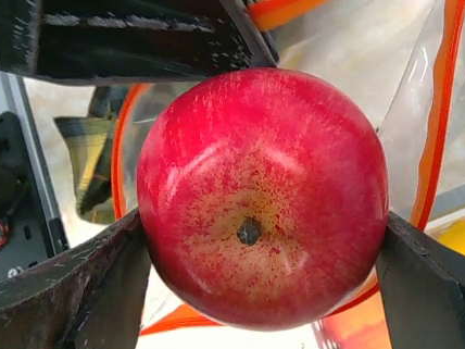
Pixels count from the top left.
Does the red fruit seen at <262, 166> have a width larger than 16cm? Answer yes or no. no
